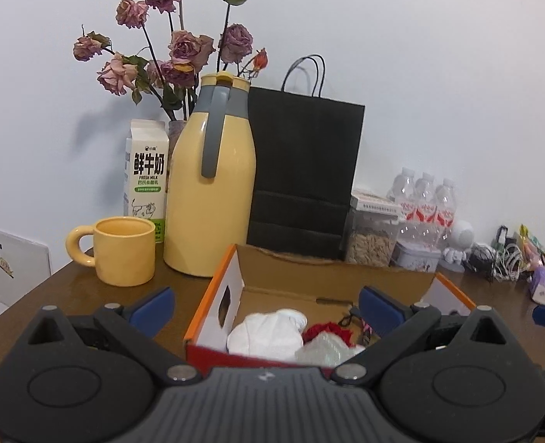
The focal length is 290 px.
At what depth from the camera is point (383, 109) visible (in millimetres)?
622

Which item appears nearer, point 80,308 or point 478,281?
point 80,308

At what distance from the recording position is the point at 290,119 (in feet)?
1.75

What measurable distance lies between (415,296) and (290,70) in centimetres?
52.8

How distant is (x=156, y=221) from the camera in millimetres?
522

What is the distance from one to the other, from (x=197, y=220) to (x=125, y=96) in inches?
17.62

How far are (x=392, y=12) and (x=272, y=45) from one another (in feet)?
1.10

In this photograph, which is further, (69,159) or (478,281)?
(69,159)

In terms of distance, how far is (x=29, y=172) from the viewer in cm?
64.8

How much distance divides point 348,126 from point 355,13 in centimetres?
33.8

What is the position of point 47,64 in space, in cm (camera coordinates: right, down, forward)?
(-66.9, -46.5, 56.7)

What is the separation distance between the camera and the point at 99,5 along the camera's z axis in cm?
53.0

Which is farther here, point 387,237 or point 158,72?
point 387,237

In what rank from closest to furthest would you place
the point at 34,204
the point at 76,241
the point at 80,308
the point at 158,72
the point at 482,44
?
1. the point at 80,308
2. the point at 76,241
3. the point at 158,72
4. the point at 482,44
5. the point at 34,204

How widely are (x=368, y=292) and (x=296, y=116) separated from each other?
1.525 ft

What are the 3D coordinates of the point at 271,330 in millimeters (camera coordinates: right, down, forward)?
(0, 118, 297)

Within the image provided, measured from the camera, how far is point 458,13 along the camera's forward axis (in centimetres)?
53.5

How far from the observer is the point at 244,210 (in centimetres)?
44.9

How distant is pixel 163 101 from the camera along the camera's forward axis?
498 millimetres

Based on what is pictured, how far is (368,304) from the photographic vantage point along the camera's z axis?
128 mm

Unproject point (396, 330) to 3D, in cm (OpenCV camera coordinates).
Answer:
(3.9, 3.4, 8.0)

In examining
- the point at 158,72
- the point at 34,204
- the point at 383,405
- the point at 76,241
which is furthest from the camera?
the point at 34,204

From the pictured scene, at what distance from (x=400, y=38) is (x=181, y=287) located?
2.432 feet
